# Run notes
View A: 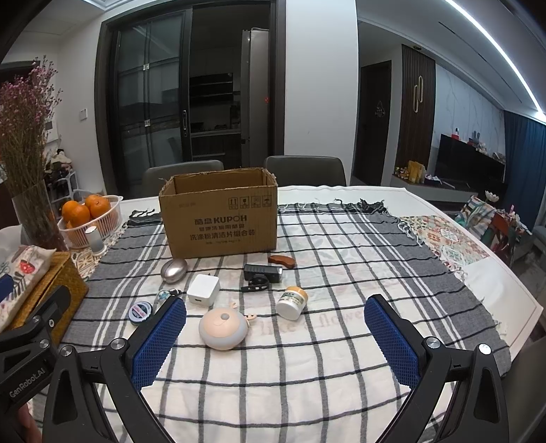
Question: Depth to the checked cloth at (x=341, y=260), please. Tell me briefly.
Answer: Roughly 44.4 cm.

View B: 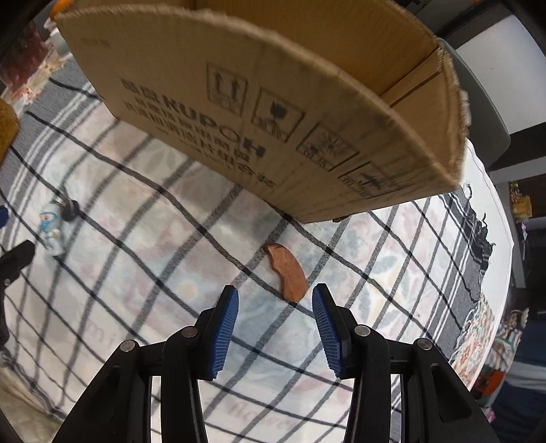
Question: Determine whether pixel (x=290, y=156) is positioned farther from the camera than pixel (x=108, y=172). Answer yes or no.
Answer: No.

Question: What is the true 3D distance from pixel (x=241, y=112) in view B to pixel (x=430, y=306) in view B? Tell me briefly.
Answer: It comes to 32.3 cm.

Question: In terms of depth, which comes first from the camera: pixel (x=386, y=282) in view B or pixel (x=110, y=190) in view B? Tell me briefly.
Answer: Pixel (x=110, y=190) in view B is the nearer one.

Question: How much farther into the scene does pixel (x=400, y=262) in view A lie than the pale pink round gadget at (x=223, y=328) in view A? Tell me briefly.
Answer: About 16.9 cm.

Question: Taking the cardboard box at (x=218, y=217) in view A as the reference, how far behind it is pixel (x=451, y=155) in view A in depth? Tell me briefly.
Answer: Depth difference is 189.1 cm.

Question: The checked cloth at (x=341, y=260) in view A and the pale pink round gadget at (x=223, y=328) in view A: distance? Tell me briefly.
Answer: Around 28.8 cm, point to point.

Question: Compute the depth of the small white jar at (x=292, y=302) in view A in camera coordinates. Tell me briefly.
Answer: It's about 29.7 cm away.

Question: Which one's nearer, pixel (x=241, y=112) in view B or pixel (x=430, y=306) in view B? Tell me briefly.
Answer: Pixel (x=241, y=112) in view B is closer to the camera.

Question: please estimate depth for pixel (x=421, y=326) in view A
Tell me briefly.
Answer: Looks like 27.1 cm.

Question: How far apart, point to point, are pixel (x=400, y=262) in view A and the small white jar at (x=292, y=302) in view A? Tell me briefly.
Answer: Roughly 29.8 cm in a straight line.

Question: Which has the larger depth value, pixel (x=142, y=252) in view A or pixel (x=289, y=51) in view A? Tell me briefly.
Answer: Pixel (x=289, y=51) in view A, by depth.

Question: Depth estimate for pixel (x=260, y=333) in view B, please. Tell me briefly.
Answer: 17.4 cm.

